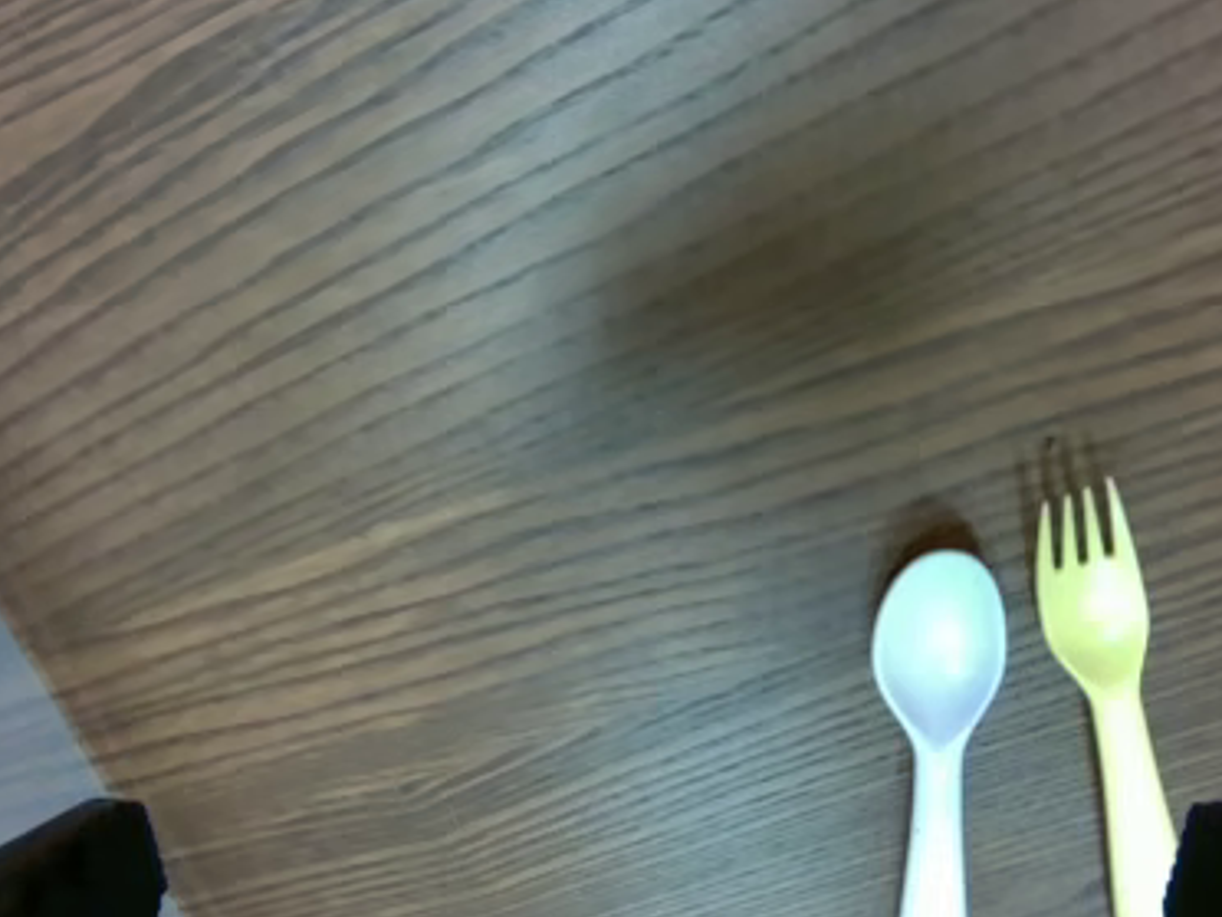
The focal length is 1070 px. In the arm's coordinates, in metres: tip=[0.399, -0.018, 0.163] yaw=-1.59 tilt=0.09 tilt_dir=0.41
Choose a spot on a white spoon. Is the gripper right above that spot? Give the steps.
White spoon: at (937, 652)
Where the gripper would land: (679, 380)
Gap right in the picture ≈ 0.064 m
Gap up in the picture ≈ -0.065 m
Picture right, in the arm's axes = (cos(yaw), sin(yaw)) = (cos(-1.59), sin(-1.59)) = (-0.019, -1.000)
Picture up, in the arm's axes = (-sin(yaw), cos(yaw)) = (1.000, -0.019)
Move = gap right * picture right + gap up * picture up = 0.064 * (-0.019, -1.000) + (-0.065) * (1.000, -0.019) = (-0.066, -0.063) m
New position = tip + move = (0.399, -0.018) + (-0.066, -0.063) = (0.333, -0.081) m
Distance to move = sqrt((-0.066)^2 + (-0.063)^2) = 0.091 m
Lined up (within 0.02 m)? 0.091 >= 0.02, so no
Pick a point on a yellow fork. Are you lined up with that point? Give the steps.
Yellow fork: at (1092, 589)
Where the gripper would land: (679, 380)
Gap right in the picture ≈ 0.101 m
Gap up in the picture ≈ -0.048 m
Picture right, in the arm's axes = (cos(yaw), sin(yaw)) = (cos(-1.59), sin(-1.59)) = (-0.019, -1.000)
Picture up, in the arm's axes = (-sin(yaw), cos(yaw)) = (1.000, -0.019)
Move = gap right * picture right + gap up * picture up = 0.101 * (-0.019, -1.000) + (-0.048) * (1.000, -0.019) = (-0.050, -0.100) m
New position = tip + move = (0.399, -0.018) + (-0.050, -0.100) = (0.349, -0.118) m
Distance to move = sqrt((-0.050)^2 + (-0.100)^2) = 0.112 m
Lined up (within 0.02 m)? 0.112 >= 0.02, so no
